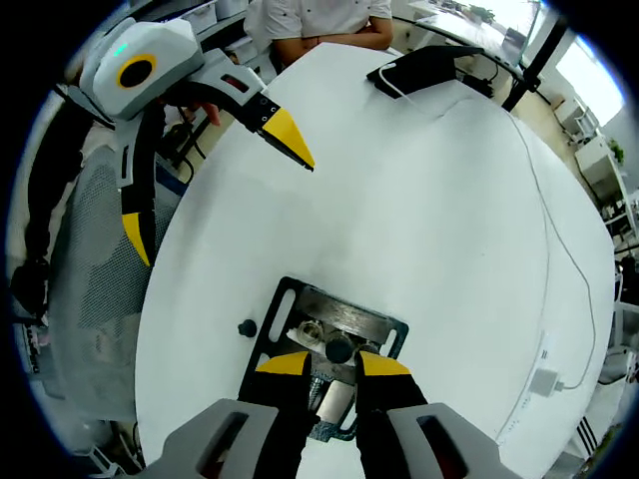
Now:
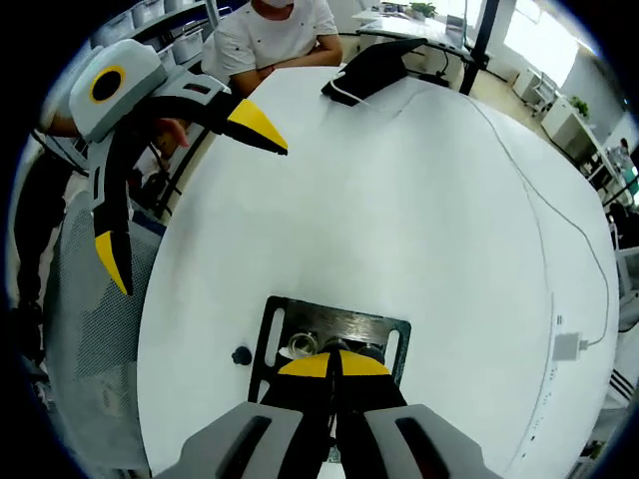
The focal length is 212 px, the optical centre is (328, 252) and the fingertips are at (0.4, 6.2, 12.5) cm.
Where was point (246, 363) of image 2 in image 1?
[251, 335]
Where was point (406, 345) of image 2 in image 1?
[401, 345]
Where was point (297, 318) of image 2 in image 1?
[309, 307]
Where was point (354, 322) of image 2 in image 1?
[360, 319]
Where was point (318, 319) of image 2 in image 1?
[327, 310]
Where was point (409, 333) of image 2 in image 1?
[406, 335]
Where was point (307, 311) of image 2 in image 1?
[318, 301]
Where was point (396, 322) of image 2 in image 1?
[396, 323]
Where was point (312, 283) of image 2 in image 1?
[324, 272]
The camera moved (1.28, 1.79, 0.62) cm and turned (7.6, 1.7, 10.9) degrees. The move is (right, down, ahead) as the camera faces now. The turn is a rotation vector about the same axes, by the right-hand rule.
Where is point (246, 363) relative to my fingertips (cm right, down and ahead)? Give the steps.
Same point in image 1: (251, 335)
Lens distortion: too large to triangulate
Estimated depth ~ 16.9 cm
Right of the camera ~ -7.8 cm
Down from the camera ~ 10.4 cm
From the fingertips = (right, down, depth) - fingertips = (-7.8, 10.4, 16.9) - (0.4, 6.2, 12.5) = (-8.2, 4.2, 4.4) cm
Between the fingers? no
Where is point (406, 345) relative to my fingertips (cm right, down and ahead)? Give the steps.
Same point in image 1: (401, 345)
Lens distortion: significant, but it mostly cancels in the depth
Without the rotation = (401, 345) rotated by (-7.6, -1.7, -10.9) degrees = (418, 363)
Disparity in y = 363 - 345 = 18 px
Pixels from centre = 363 - 252 = 111 px
Depth = (focal length * move down - pixels from centre * move ahead) / disparity = (212 * 1.79 - 111 * 0.62) / 18 = (379.48 - 68.82) / 18 = 310.66 / 18 = 17.3 cm
Right of the camera ~ 7.2 cm
Down from the camera ~ 8.5 cm
From the fingertips = (right, down, depth) - fingertips = (7.2, 8.5, 17.3) - (0.4, 6.2, 12.5) = (6.8, 2.3, 4.8) cm
Between the fingers? no
